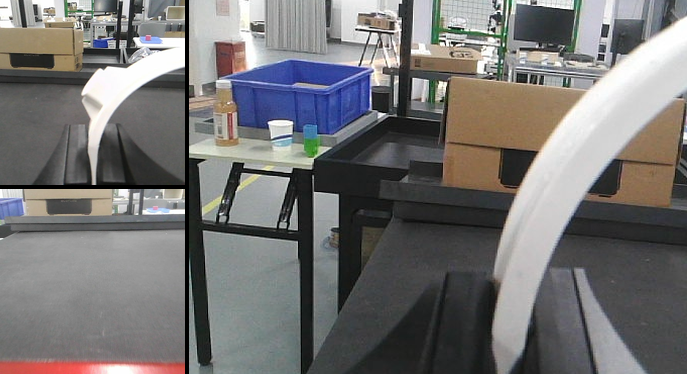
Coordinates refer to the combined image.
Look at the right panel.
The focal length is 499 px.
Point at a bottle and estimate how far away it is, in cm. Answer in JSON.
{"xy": [227, 115], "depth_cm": 138.7}
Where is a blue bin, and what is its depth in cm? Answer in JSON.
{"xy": [295, 91], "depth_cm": 146.0}
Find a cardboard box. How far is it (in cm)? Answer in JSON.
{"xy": [512, 116], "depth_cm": 95.5}
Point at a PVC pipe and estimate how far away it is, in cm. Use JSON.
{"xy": [592, 133], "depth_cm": 8.2}
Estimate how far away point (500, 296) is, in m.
0.088
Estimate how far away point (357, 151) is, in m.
1.582
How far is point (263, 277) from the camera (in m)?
1.948
